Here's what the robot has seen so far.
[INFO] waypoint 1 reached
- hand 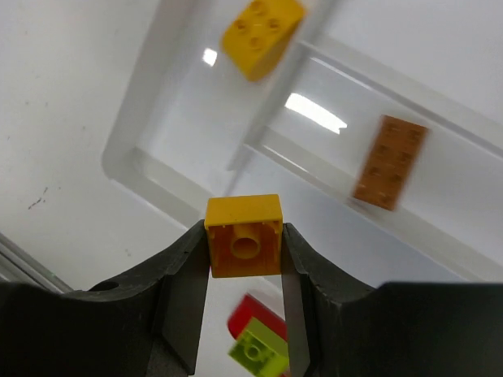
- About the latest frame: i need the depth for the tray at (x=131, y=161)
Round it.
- 30cm
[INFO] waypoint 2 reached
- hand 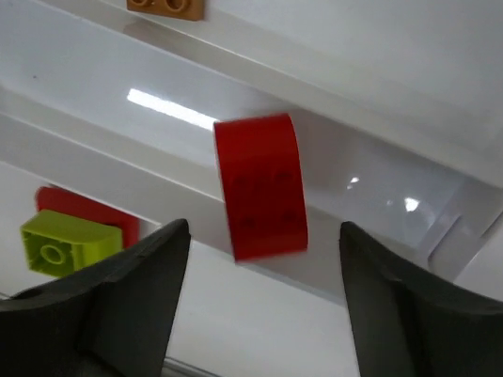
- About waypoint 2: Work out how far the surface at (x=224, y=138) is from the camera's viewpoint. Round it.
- 15cm
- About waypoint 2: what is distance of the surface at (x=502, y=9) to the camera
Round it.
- 14cm
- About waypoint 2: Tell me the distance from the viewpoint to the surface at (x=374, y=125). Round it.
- 17cm
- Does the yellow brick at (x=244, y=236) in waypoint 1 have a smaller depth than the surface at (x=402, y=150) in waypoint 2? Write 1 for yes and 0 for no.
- 1
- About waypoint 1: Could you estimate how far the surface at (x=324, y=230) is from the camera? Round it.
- 26cm
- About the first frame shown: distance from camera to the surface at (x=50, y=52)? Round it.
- 32cm
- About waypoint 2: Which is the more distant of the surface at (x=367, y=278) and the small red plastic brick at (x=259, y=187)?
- the small red plastic brick at (x=259, y=187)
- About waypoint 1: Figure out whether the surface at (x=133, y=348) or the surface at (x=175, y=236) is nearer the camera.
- the surface at (x=133, y=348)
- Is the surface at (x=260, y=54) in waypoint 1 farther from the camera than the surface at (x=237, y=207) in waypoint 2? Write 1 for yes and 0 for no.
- 1
